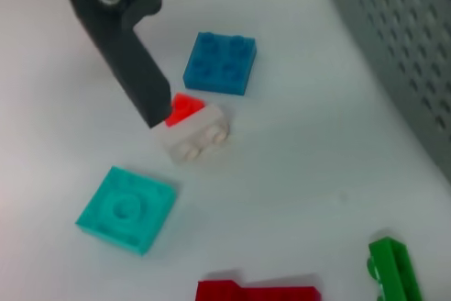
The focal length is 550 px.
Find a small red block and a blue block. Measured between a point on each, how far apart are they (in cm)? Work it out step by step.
Small red block: pixel (185, 105), depth ≈ 27.2 cm
Blue block: pixel (126, 212), depth ≈ 24.5 cm
Difference across the image ≈ 5.4 cm
Depth difference = 27.2 - 24.5 = 2.7 cm
Distance = sqrt(difference across the image^2 + depth difference^2) = sqrt(5.4^2 + 2.7^2) = 6.0 cm
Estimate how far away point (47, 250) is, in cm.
24.9
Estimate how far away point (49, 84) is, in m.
0.299
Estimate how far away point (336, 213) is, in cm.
24.7
